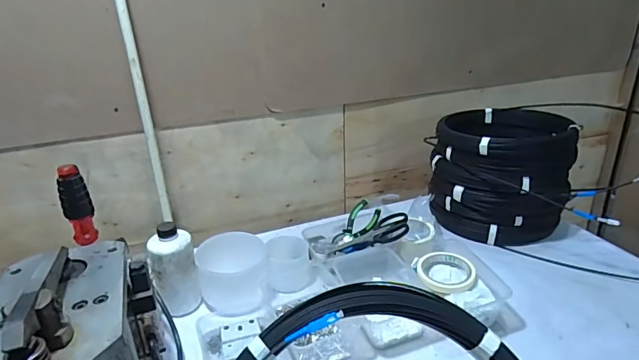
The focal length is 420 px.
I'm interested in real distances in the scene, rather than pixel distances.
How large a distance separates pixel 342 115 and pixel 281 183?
23.3cm

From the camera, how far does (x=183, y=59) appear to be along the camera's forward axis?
0.875 metres

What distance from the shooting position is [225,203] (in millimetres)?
1048

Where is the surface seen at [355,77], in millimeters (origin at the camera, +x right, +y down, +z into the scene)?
(89, -254, 1047)

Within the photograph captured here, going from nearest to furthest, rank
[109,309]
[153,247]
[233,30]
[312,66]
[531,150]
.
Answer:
[109,309] → [153,247] → [531,150] → [233,30] → [312,66]

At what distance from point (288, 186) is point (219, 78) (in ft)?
1.073

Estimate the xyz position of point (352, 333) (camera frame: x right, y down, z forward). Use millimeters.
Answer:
(51, 241, 664)

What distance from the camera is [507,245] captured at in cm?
87.5

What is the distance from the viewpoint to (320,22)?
3.127 ft

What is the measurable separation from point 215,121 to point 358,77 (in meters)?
0.367

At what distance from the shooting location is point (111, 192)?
36.34 inches

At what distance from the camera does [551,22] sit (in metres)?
1.153

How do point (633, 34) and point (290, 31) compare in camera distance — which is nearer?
point (290, 31)

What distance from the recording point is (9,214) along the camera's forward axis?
85.9 cm

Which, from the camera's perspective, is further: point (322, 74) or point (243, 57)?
point (322, 74)

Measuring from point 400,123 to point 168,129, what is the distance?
1.938ft

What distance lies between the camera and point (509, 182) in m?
0.811

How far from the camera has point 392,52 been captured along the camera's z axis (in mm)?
1064

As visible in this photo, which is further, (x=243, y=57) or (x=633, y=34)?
(x=633, y=34)

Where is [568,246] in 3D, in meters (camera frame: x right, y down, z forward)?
(0.506, 0.136, 0.860)

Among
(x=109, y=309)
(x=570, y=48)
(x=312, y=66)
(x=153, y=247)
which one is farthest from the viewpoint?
(x=570, y=48)

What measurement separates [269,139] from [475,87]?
1.903 ft

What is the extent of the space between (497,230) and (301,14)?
0.619m
